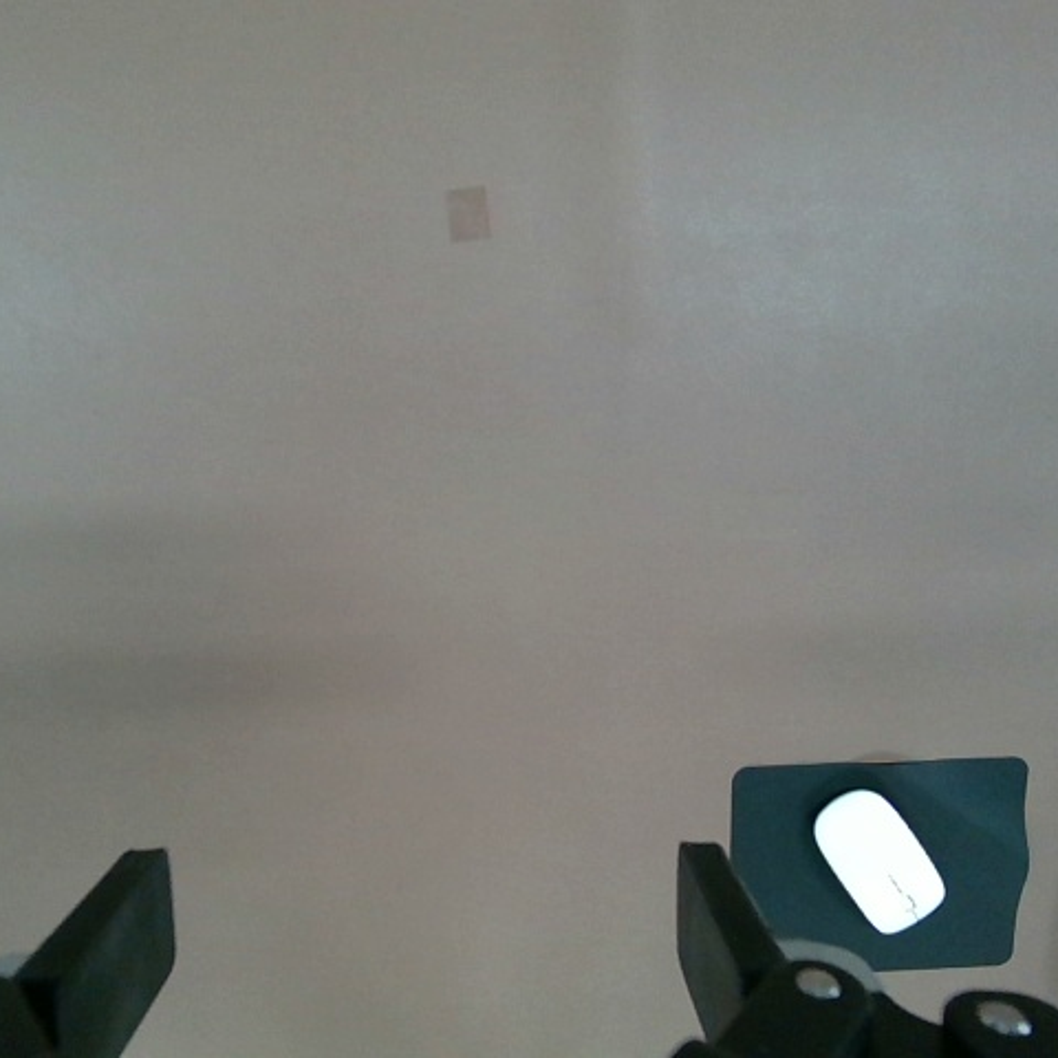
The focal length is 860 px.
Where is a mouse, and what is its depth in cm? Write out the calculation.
Location: (869, 847)
Edges: (842, 882), (914, 835)
Size in the image = √((914 − 842)² + (882 − 835)²) = 86 px
Actual size ≈ 5.7 cm
Distance = focal length × actual size ÷ size in the image = 860 × 5.7 ÷ 86 = 57.0 cm
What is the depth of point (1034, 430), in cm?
53.6
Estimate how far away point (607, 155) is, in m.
0.498
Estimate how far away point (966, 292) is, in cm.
51.9
